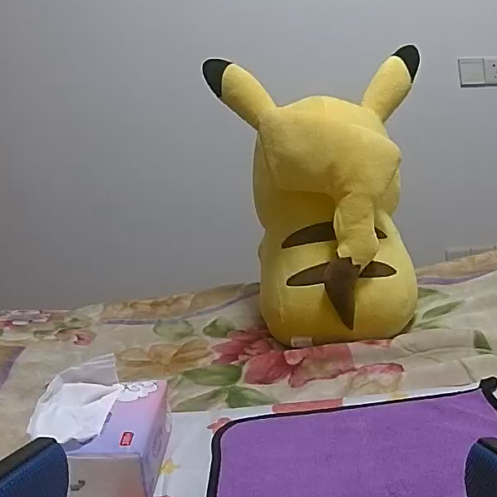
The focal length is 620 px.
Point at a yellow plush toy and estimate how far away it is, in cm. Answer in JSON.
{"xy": [337, 267], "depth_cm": 82.6}
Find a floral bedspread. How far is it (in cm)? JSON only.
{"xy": [489, 312], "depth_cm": 93.1}
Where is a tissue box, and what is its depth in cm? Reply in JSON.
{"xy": [110, 469], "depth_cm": 48.6}
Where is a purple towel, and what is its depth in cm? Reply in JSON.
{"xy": [346, 492], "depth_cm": 49.0}
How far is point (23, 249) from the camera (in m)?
1.85
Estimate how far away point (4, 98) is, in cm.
171.8
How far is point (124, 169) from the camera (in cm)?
180.5
